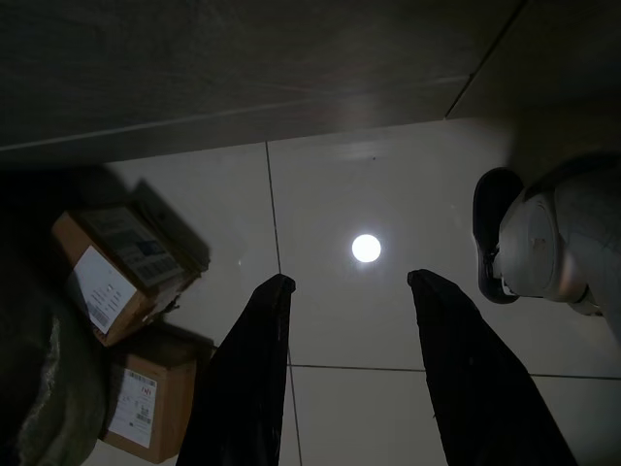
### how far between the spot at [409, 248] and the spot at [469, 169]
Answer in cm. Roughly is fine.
~15 centimetres

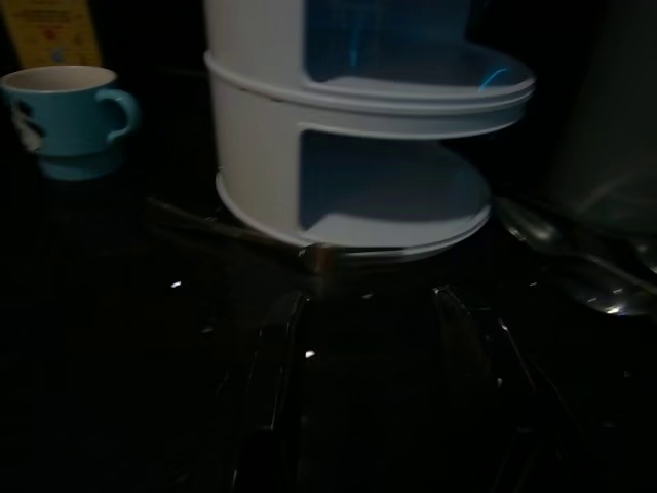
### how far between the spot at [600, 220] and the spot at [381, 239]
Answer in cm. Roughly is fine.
~21 centimetres

